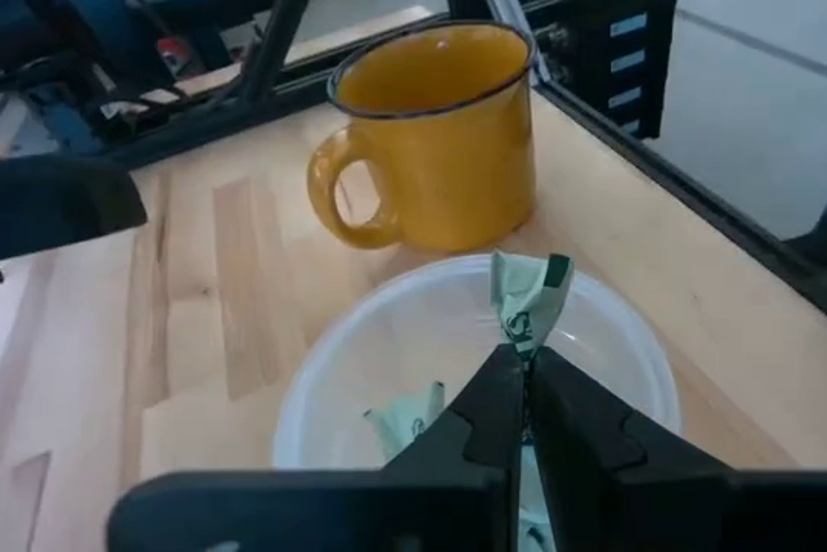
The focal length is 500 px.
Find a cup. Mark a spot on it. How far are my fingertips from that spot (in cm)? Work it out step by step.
Where the fingertips would meet: at (526, 367), depth ≈ 11.0 cm
Cup: at (438, 131), depth ≈ 23.4 cm
Ahead = object depth - fingertip depth = 23.4 - 11.0 = 12.4 cm
Right of the fingertips ≈ -3.0 cm
Down from the fingertips ≈ -9.0 cm
Distance = sqrt(ahead^2 + right^2 + down^2) = sqrt(12.4^2 + (-3.0)^2 + (-9.0)^2) = 15.6 cm
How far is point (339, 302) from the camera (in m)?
0.283
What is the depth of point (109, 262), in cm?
34.3
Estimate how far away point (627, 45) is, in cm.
54.5
